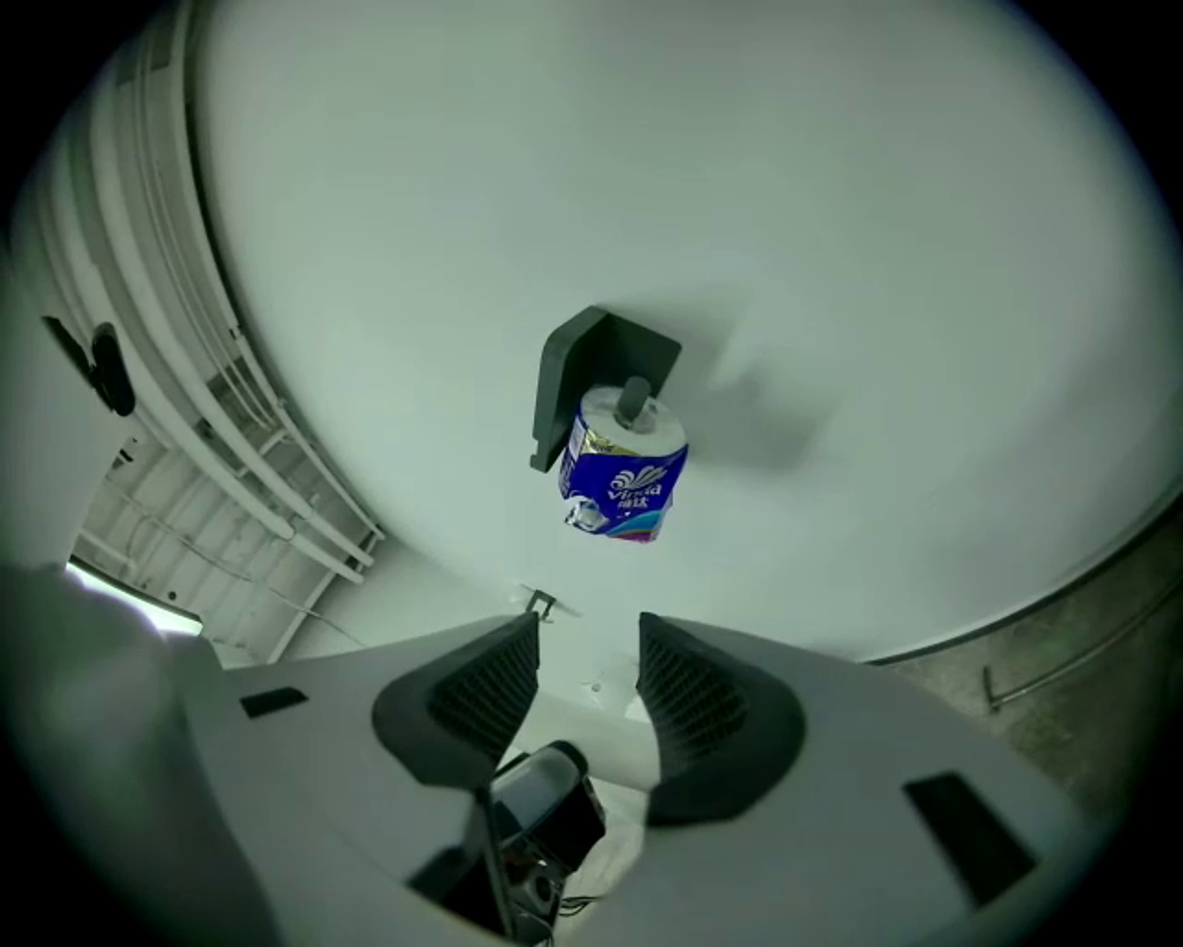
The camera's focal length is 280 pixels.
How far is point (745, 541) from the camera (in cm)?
39.9
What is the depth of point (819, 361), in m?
0.194
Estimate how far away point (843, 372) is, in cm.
18.9
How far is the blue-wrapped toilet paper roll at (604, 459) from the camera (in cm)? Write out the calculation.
True size ≈ 9.8 cm
Edges: (565, 447), (676, 483)
Apparent size = sqrt((676 - 565)^2 + (483 - 447)^2) = 117 px
Distance = focal length * true size / apparent size = 280 * 9.8 / 117 = 23.5 cm
